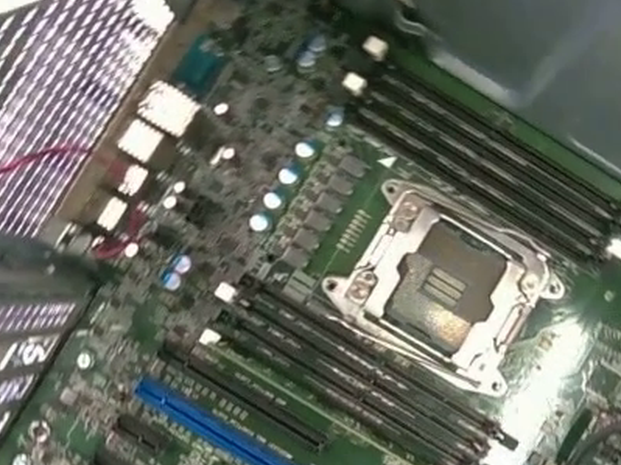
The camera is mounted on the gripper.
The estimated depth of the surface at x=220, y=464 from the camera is 299 millimetres.
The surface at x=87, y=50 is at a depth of 241 millimetres.
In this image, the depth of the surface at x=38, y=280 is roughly 267 millimetres.
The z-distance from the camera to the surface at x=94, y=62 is 250 millimetres.
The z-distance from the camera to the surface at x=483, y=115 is 307 millimetres.
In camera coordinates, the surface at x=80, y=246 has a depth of 309 millimetres.
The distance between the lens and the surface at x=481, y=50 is 276 millimetres.
